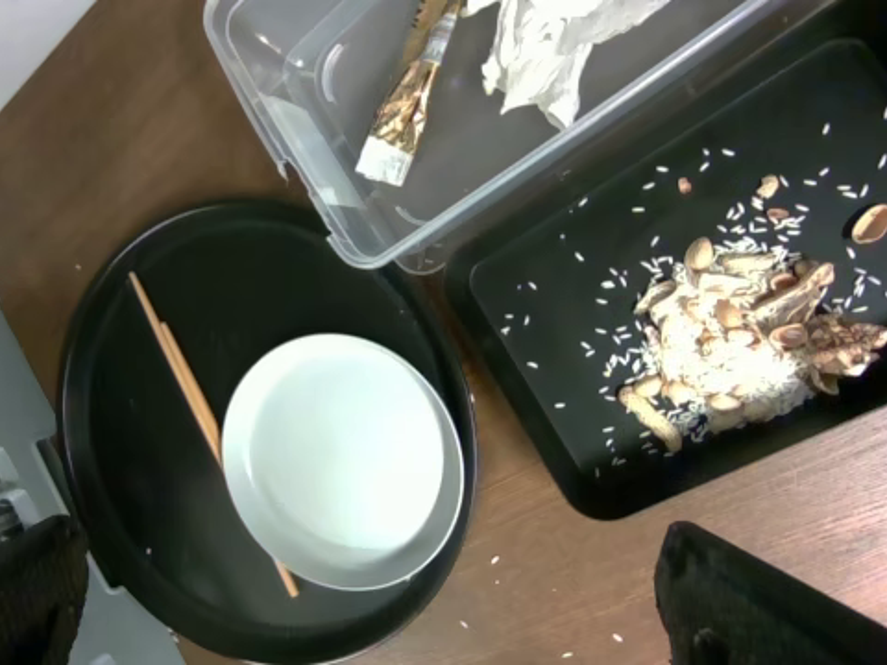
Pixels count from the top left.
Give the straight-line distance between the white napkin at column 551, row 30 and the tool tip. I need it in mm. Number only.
350

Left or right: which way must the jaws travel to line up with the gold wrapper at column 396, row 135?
right

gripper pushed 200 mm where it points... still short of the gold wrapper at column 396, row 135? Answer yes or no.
yes

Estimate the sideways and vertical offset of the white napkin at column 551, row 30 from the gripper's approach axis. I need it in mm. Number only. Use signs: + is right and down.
[106, -87]

